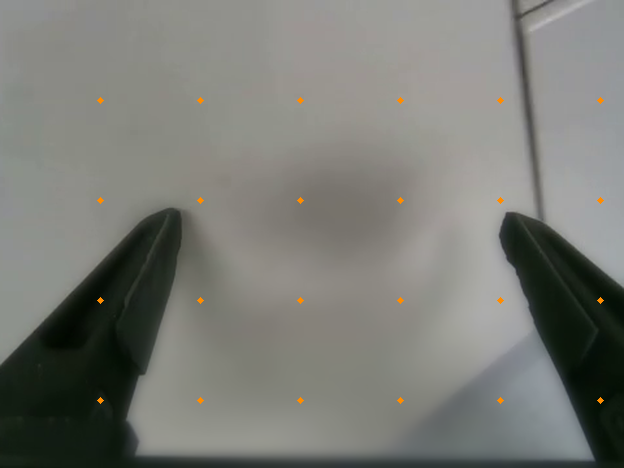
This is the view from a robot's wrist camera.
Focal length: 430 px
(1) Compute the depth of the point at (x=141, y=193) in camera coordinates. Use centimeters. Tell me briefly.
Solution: Its depth is about 16.7 centimeters.
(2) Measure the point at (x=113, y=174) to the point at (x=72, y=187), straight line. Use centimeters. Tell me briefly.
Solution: About 1.8 centimeters.
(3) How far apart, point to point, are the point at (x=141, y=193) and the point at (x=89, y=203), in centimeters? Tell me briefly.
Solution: roughly 2.1 centimeters
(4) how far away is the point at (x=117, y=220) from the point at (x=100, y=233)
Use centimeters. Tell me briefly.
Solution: My estimate is 0.9 centimeters.
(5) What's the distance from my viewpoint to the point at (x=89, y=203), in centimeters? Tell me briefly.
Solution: 16.8 centimeters from the camera.
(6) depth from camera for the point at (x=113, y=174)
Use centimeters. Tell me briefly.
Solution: It's roughly 15.9 centimeters from the lens.
